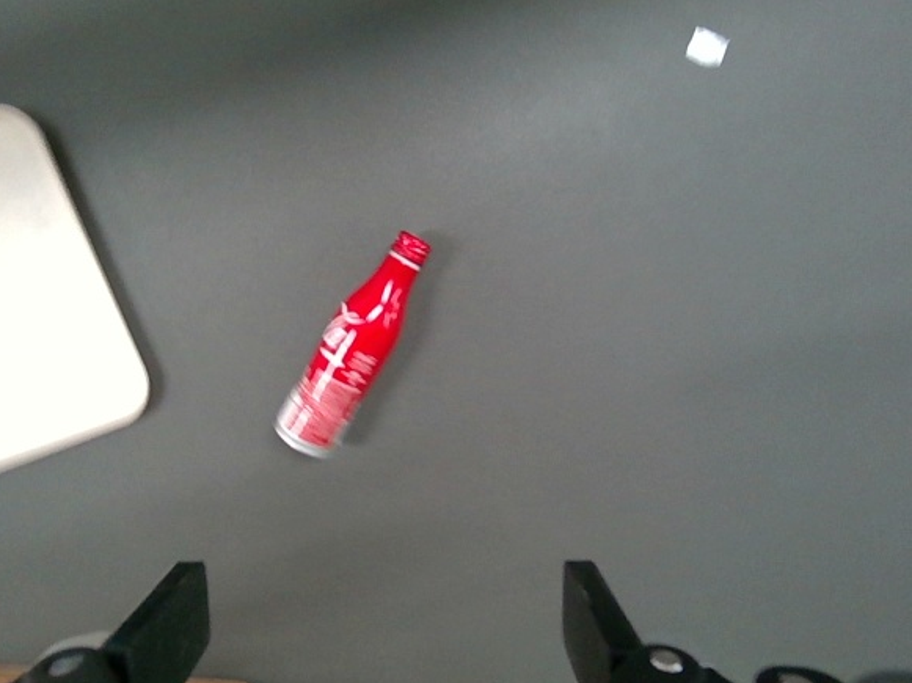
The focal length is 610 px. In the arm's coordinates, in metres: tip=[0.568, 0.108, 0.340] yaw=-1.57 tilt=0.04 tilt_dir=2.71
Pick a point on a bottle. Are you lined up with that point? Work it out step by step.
Bottle: pixel (363, 332)
Going straight down, the gripper lands at: (413, 360)
Offset right in the image: about -0.035 m
Offset up in the image: about 0.029 m
Image right, in the arm's axes = (cos(yaw), sin(yaw)) = (cos(-1.57), sin(-1.57)) = (0.001, -1.000)
Image up, in the arm's axes = (-sin(yaw), cos(yaw)) = (1.000, 0.001)
Move = offset right * image right + offset up * image up = -0.035 * (0.001, -1.000) + 0.029 * (1.000, 0.001) = (0.029, 0.035) m
Goal = tip + move = (0.568, 0.108) + (0.029, 0.035) = (0.597, 0.143) m
Length of the move = sqrt(0.029^2 + 0.035^2) = 0.045 m
Lined up (within 0.02 m)? 0.045 >= 0.02, so no
